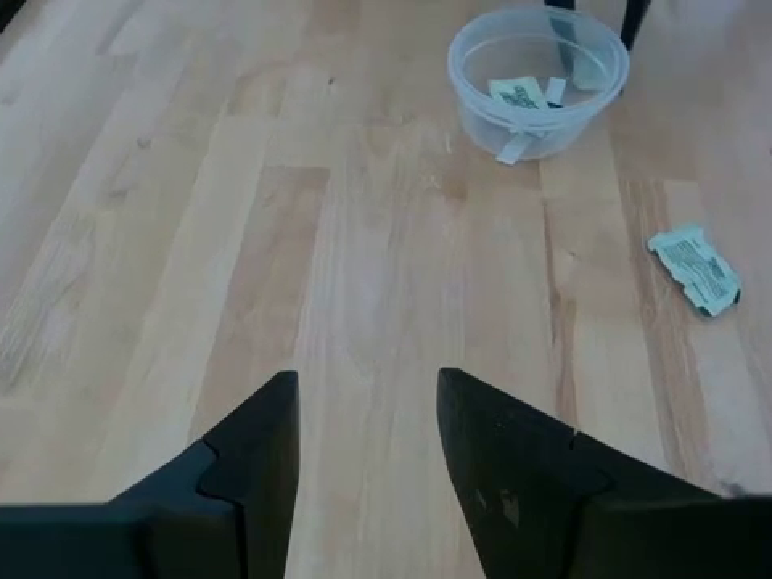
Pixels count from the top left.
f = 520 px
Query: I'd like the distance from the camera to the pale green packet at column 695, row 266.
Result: About 11.4in from the camera.
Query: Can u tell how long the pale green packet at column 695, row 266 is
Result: I'd guess 2.0in.
